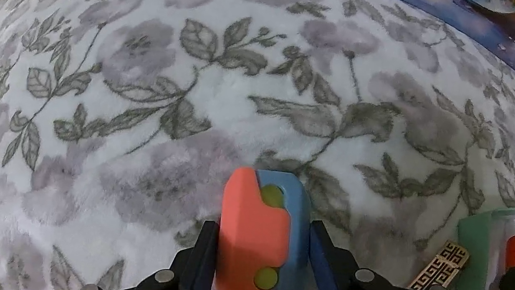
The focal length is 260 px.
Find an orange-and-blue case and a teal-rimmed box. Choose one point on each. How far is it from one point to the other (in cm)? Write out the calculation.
Orange-and-blue case: at (261, 237), depth ~ 10.7 cm
Teal-rimmed box: at (474, 230), depth ~ 11.7 cm
Difference across the image ~ 13.6 cm
Depth difference = 11.7 - 10.7 = 1.0 cm
Total distance = sqrt(difference across the image**2 + depth difference**2) = sqrt(13.6**2 + 1.0**2) = 13.6 cm
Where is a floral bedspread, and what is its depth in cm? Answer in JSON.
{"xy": [96, 113], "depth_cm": 14.3}
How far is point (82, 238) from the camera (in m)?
0.12
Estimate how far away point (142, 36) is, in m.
0.17
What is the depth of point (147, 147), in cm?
13.8
